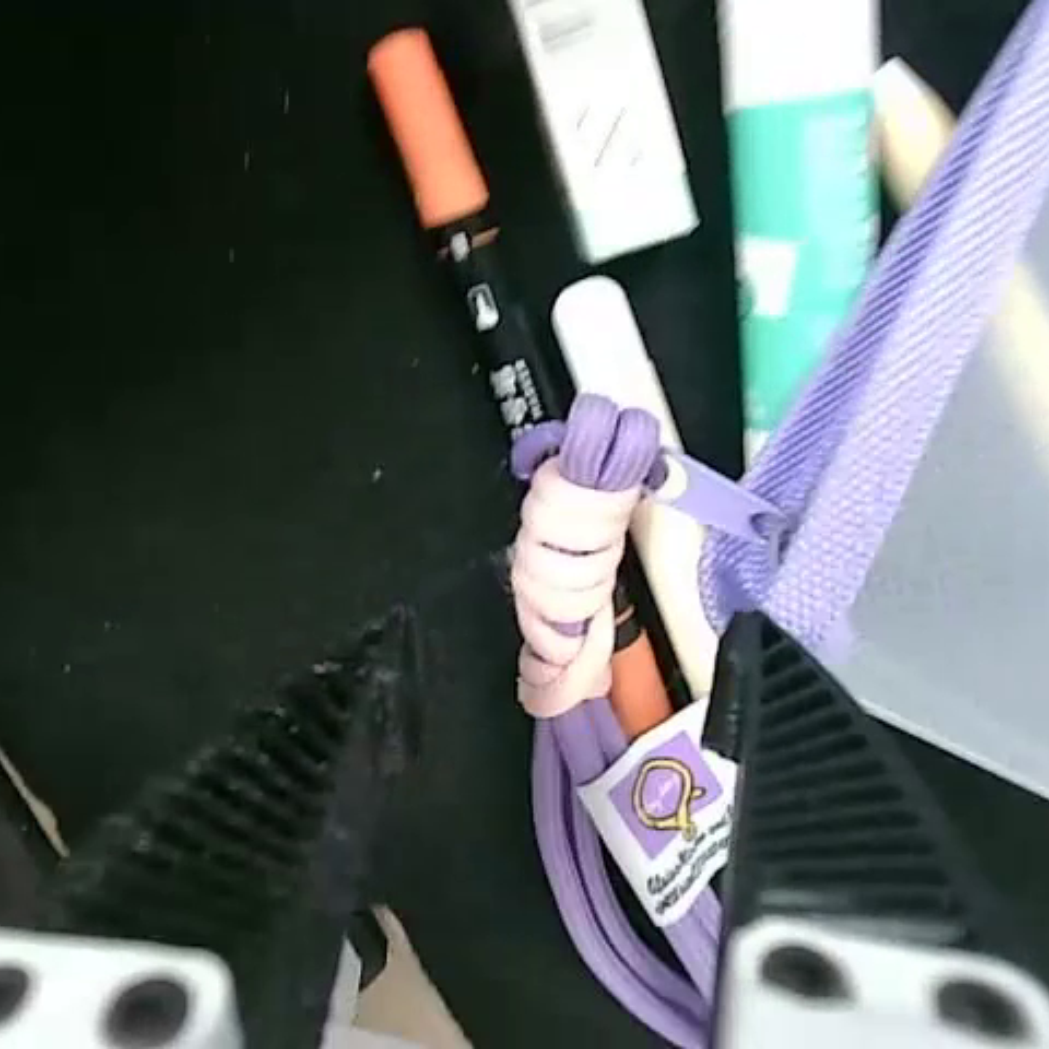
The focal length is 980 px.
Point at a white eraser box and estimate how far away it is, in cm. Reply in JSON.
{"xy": [604, 112], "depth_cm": 13.5}
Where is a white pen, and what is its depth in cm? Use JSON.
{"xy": [610, 352], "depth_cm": 15.0}
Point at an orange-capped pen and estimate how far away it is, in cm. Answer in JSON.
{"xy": [449, 184], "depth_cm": 14.0}
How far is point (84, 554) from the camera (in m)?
0.17
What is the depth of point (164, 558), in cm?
16.5
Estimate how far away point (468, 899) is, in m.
0.19
